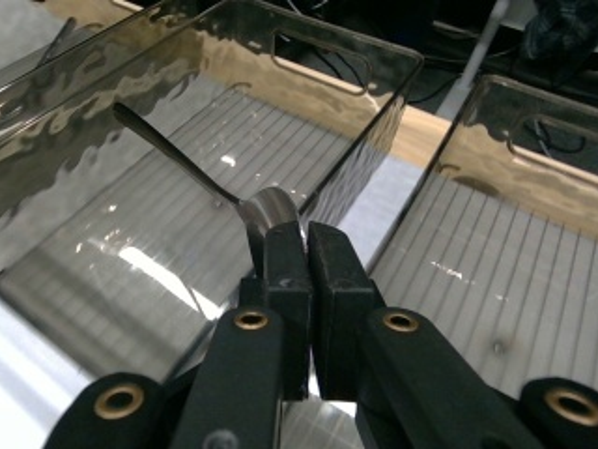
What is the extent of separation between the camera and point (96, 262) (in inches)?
9.41

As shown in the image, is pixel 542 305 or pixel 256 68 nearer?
pixel 542 305

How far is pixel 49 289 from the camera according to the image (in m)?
0.226

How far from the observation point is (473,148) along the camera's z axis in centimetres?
29.7

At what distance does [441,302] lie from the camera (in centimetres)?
24.8

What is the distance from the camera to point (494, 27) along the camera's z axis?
4.417 ft

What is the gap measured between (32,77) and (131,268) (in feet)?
0.421

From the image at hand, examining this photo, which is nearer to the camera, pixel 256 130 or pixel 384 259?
pixel 384 259

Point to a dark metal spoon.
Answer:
(184, 159)

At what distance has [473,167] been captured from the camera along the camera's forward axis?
0.997 feet

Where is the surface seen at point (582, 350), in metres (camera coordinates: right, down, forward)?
(0.156, 0.070, 0.239)

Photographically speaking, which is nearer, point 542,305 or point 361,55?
point 542,305

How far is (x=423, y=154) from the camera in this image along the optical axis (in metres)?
0.313

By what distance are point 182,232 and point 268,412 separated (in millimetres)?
221

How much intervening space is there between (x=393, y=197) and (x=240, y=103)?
152mm

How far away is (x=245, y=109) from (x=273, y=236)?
26.3cm

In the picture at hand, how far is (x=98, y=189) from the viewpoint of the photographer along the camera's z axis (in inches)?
10.64

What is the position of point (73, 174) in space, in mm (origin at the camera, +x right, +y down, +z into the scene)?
(-155, -34, 266)
